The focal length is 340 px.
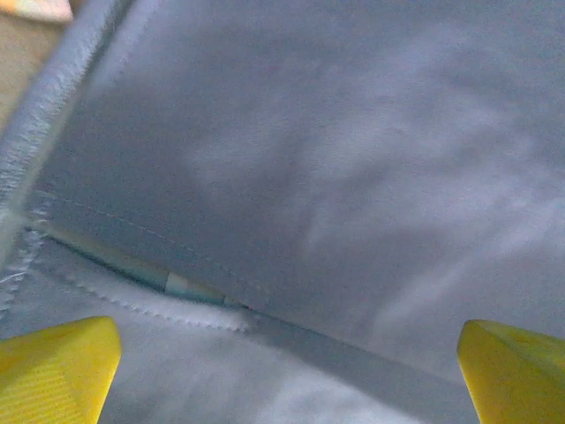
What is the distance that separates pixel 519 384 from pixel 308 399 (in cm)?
8.9

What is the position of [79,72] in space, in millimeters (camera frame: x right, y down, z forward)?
(-69, -47, 116)

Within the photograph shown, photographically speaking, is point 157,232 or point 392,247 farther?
point 392,247

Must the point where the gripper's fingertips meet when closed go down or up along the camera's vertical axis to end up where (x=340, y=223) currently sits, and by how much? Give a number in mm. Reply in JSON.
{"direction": "up", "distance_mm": 30}

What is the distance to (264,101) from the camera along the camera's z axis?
0.432 ft

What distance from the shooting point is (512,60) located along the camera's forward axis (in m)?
0.159

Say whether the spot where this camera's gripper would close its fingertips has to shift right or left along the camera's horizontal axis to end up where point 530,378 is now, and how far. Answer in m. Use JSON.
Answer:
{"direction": "right", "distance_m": 0.048}

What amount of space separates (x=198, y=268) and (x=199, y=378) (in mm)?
42

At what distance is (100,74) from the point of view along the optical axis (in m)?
0.118

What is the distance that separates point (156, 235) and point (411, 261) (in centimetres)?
10.6

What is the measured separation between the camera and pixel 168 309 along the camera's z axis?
0.125 m

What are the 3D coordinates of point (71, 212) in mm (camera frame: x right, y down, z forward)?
(-72, 0, 117)

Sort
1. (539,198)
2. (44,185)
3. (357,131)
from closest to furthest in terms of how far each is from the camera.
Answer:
1. (44,185)
2. (357,131)
3. (539,198)

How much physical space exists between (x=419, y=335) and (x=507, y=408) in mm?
79

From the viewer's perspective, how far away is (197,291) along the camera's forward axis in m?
0.128

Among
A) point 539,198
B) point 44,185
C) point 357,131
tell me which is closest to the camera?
point 44,185

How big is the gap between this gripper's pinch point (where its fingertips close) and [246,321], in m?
0.043

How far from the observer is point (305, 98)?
0.136 metres

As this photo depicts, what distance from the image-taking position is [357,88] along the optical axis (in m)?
0.141

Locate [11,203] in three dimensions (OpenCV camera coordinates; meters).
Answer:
(-0.090, -0.003, 0.112)

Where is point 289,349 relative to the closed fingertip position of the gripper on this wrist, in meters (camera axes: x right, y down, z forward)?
(0.001, 0.021, 0.044)

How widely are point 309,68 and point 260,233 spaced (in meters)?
0.068

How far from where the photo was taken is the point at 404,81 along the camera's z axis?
5.75 inches

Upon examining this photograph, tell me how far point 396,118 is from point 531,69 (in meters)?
0.077

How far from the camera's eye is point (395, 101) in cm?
14.5

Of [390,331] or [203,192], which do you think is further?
[390,331]
